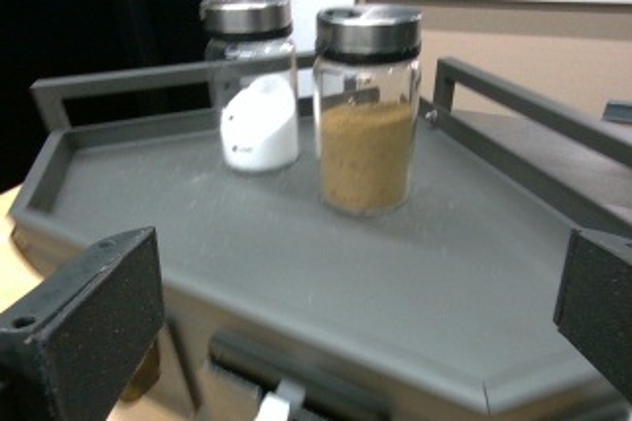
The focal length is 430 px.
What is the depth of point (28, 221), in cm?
21.6
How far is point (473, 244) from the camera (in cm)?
22.8
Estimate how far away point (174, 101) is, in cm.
140.3
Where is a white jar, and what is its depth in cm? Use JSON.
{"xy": [258, 87], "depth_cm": 27.1}
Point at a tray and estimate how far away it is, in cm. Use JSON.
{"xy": [298, 252], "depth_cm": 22.5}
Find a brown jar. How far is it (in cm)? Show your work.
Pixel: (367, 117)
Endpoints: (314, 109), (418, 109)
Apparent size = 418 - 314 = 104 px
Actual size ≈ 5.9 cm
Distance from the camera = focal length * actual size / apparent size = 430 * 5.9 / 104 = 24.4 cm
